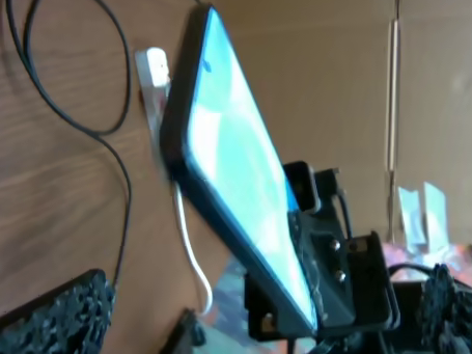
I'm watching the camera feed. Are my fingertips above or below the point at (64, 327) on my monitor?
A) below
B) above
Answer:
B
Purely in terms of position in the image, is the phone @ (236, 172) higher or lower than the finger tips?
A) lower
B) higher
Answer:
B
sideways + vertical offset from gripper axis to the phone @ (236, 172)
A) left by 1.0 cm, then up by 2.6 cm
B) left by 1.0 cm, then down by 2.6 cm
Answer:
A
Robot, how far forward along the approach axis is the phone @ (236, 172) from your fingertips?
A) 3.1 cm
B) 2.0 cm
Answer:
B
